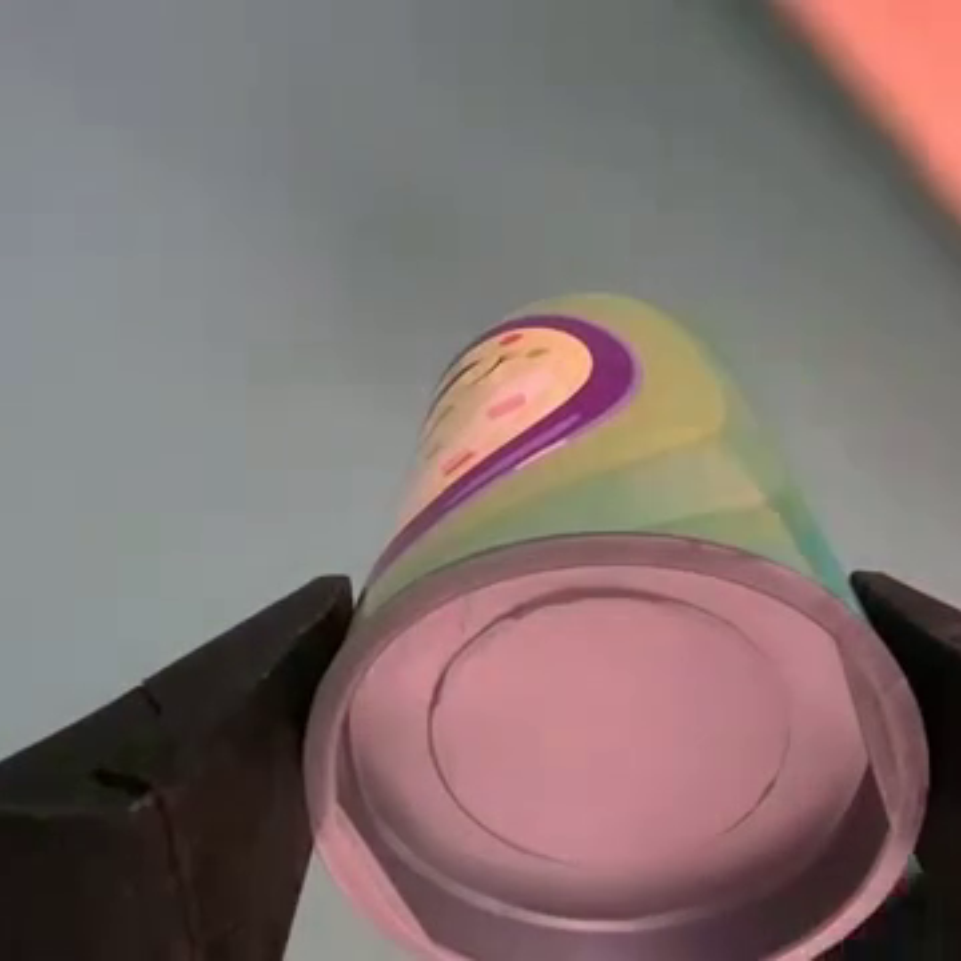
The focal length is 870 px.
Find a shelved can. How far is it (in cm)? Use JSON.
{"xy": [617, 732], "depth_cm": 8.9}
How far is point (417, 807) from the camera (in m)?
0.093
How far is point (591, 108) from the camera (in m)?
0.240
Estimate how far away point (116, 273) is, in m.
0.251
